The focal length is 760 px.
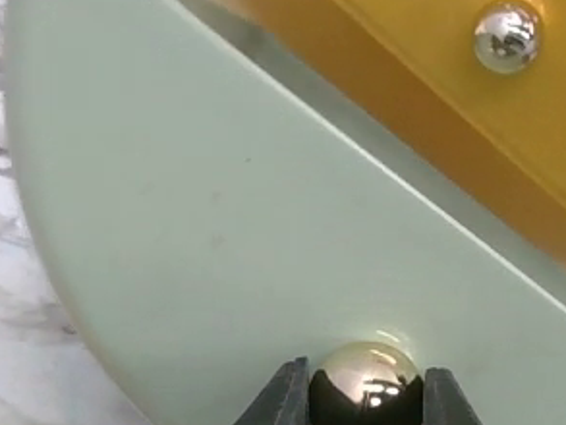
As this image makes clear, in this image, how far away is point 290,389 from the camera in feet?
0.418

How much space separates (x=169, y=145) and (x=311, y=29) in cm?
12.9

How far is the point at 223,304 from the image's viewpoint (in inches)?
6.28

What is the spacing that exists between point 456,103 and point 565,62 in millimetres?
42

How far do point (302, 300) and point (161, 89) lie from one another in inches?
2.01

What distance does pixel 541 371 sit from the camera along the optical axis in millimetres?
142

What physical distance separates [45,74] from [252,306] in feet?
0.216

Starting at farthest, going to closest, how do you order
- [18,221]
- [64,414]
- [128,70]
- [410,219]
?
1. [18,221]
2. [64,414]
3. [128,70]
4. [410,219]

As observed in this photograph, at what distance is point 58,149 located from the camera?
170mm

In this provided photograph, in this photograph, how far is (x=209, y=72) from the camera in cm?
15.6

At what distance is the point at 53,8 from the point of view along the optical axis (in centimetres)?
17.2

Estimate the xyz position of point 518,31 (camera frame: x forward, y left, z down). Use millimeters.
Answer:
(225, -70, -54)

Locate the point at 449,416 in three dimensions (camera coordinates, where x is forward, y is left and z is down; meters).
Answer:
(0.109, -0.025, 0.030)

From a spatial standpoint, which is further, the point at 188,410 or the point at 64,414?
the point at 64,414

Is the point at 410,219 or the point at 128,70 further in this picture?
the point at 128,70

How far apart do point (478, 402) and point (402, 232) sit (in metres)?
0.038

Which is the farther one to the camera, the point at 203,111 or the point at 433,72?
the point at 433,72

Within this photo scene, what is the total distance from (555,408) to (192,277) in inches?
3.11

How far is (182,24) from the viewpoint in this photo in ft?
0.521

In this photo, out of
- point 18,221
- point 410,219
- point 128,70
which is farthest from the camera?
point 18,221

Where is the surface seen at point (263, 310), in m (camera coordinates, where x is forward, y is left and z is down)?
(0.156, 0.004, 0.020)

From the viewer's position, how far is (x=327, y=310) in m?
0.151

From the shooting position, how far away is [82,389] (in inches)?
10.30
